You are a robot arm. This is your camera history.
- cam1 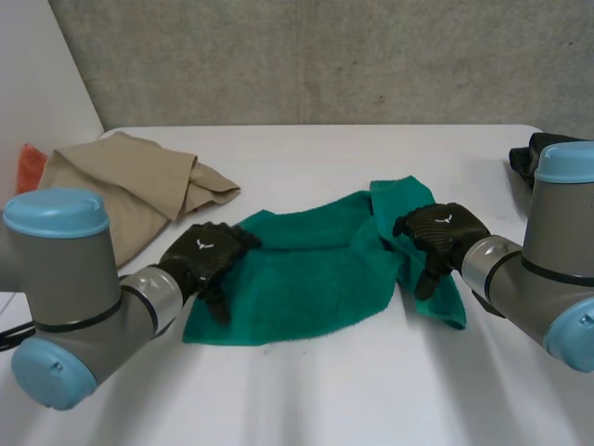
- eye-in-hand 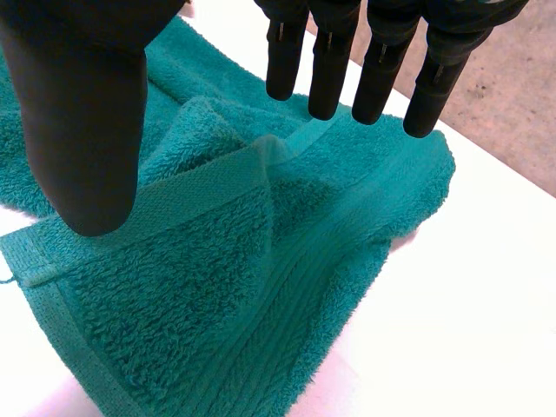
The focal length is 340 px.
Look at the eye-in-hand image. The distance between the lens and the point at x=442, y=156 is 35.5 centimetres.
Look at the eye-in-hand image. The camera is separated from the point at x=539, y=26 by 48.2 centimetres.
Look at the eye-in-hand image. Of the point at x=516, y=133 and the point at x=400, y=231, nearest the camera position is the point at x=400, y=231.
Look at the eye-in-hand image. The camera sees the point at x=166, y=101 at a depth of 34.7 centimetres.
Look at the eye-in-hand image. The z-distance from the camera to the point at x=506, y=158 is 56.8 centimetres.
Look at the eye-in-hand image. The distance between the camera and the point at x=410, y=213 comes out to 31.9 centimetres.
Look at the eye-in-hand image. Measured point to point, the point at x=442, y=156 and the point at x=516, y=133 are 29.5 centimetres apart.
